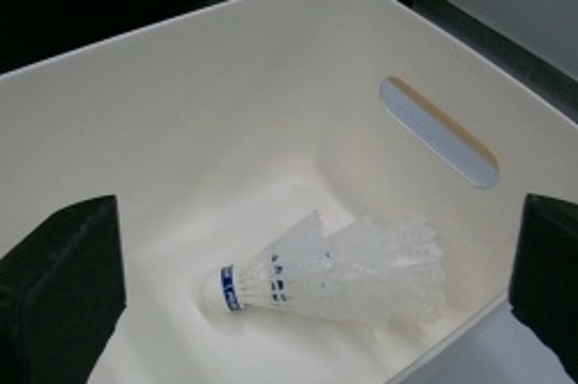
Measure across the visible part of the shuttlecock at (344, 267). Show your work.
Actual size ≈ 10.5 cm
Endpoints: (248, 263), (443, 272)
Size in pixels = √((443 - 248)² + (272 - 263)²) = 195 px
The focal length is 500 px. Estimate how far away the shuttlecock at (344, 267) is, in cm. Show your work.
Distance from the camera = focal length × actual size / size in pixels = 500 × 10.5 / 195 = 26.9 cm
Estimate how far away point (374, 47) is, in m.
0.271
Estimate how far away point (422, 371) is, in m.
0.146
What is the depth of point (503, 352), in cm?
29.2
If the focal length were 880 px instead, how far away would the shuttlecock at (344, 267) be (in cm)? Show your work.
Distance from the camera = focal length × actual size / size in pixels = 880 × 10.5 / 195 = 47.4 cm
